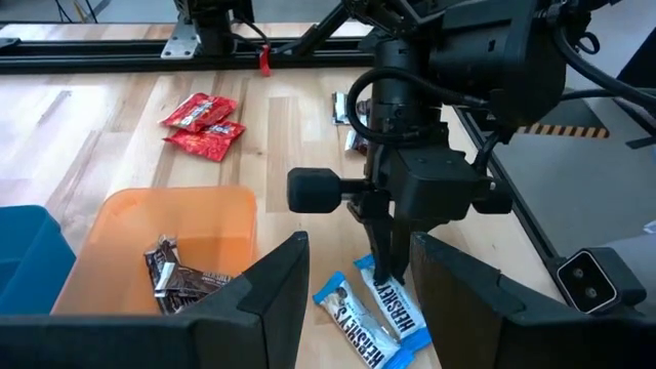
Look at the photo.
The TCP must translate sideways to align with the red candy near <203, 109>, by 7.4 inches to the left.
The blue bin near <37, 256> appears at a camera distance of 9.8 inches.
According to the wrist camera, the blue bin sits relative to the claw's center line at 3.1 inches down.
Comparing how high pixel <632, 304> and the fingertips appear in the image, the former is lower.
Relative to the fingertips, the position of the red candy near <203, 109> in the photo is higher.
